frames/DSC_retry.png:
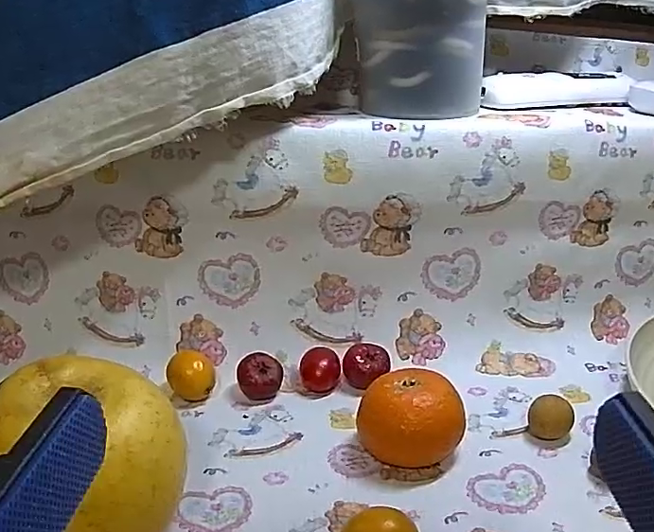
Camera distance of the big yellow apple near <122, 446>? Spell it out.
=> One hundred eighty-seven millimetres
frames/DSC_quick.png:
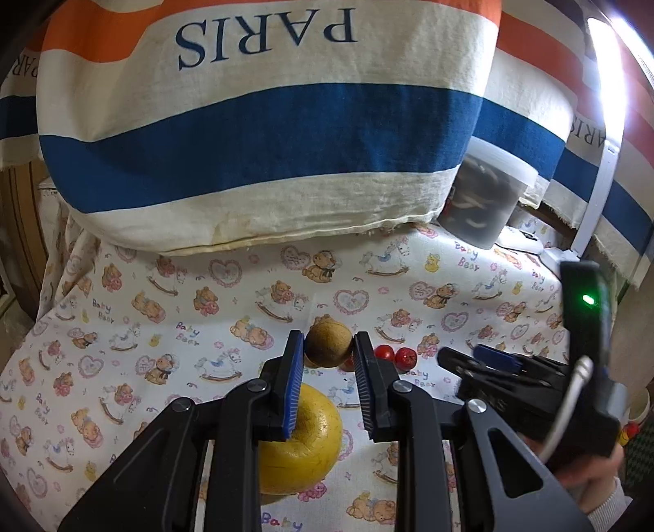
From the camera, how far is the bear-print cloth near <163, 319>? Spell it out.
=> Two hundred forty-four millimetres
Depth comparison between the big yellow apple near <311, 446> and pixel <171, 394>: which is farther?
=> Pixel <171, 394>
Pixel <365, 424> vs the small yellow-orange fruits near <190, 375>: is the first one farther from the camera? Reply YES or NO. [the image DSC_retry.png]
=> NO
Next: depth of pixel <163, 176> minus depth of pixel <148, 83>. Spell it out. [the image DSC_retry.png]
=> Fifty-one millimetres
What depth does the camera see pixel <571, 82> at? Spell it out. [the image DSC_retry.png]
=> Three hundred seventy-one millimetres
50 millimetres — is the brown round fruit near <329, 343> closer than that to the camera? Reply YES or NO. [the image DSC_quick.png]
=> NO
